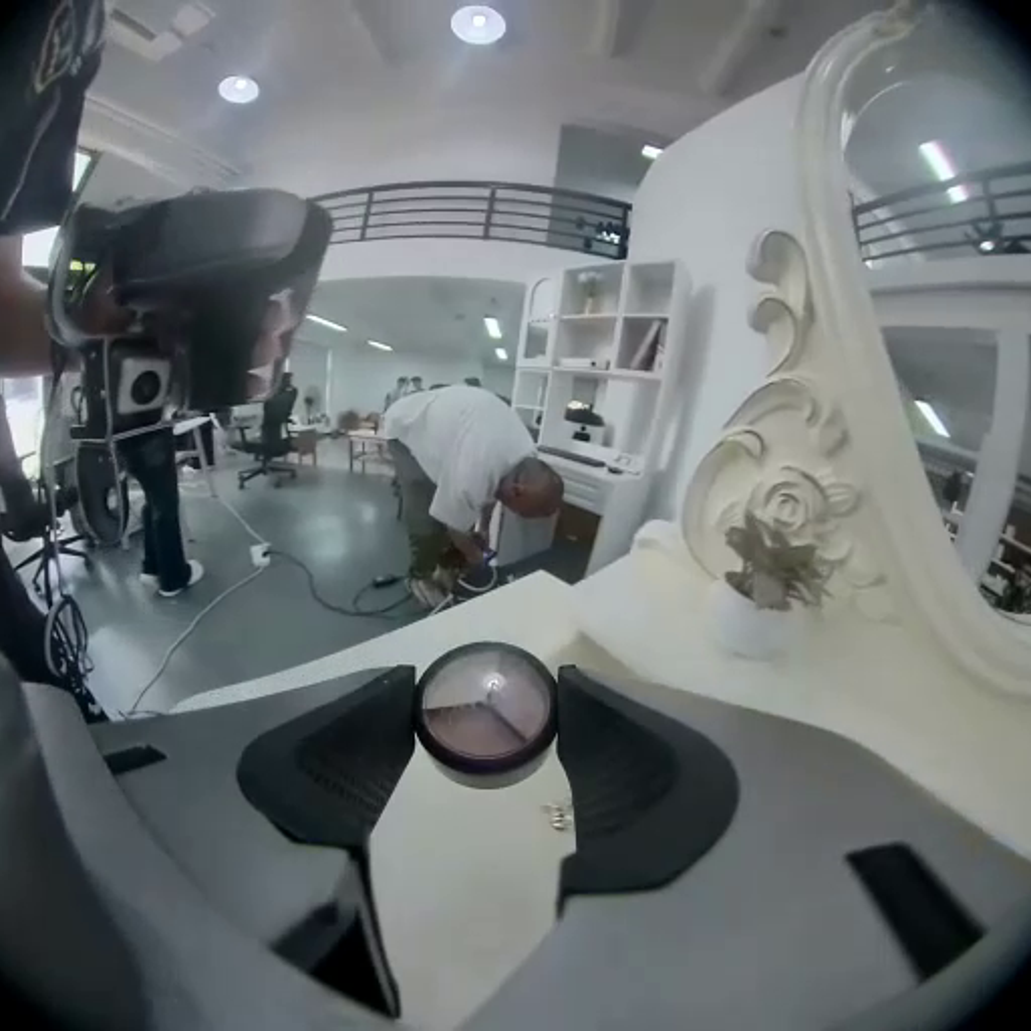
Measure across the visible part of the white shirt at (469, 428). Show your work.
Real span ≈ 36.8 cm
Opposite edges: (426, 472), (499, 399)
Apparent span = √((499 − 426)² + (472 − 399)²) = 103 px
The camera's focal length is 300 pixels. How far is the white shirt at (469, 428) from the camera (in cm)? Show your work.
Depth = focal length × real span / apparent span = 300 × 36.8 / 103 = 107.2 cm
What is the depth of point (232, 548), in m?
1.606
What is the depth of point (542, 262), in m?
2.546
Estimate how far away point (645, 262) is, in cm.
120.6
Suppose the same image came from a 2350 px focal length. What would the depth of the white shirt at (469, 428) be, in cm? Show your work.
Depth = focal length × real span / apparent span = 2350 × 36.8 / 103 = 839.6 cm
